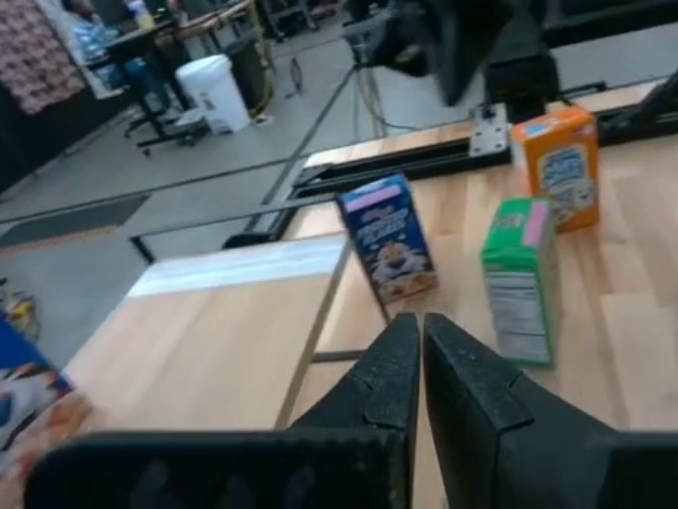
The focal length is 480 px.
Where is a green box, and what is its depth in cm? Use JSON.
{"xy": [520, 252], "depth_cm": 32.9}
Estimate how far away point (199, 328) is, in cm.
32.8
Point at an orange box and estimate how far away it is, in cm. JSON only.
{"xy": [553, 141], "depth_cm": 45.5}
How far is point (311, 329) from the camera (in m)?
0.29
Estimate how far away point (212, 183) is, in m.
3.26
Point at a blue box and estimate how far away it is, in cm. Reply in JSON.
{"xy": [377, 206], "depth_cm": 45.1}
